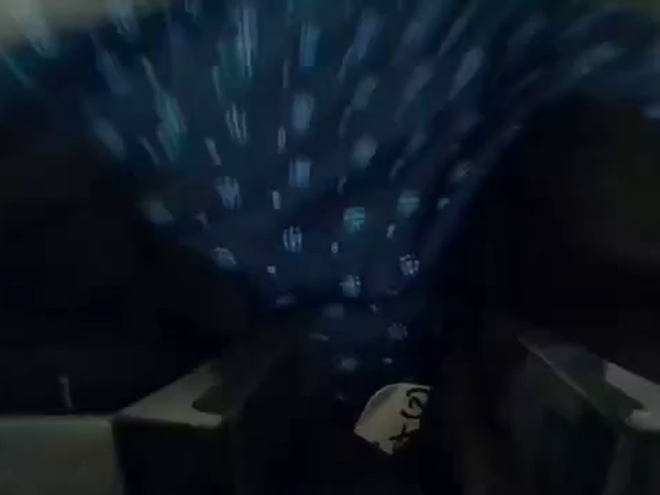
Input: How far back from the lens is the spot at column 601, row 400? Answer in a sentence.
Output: In this image, the depth of the spot at column 601, row 400 is roughly 6.2 centimetres.
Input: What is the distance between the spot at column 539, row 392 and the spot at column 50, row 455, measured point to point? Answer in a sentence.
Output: Going straight from the spot at column 539, row 392 to the spot at column 50, row 455 covers 7.3 centimetres.
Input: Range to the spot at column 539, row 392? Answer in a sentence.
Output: Relative to the camera, the spot at column 539, row 392 sits at a depth of 7.7 centimetres.
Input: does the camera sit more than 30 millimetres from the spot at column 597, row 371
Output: Yep.
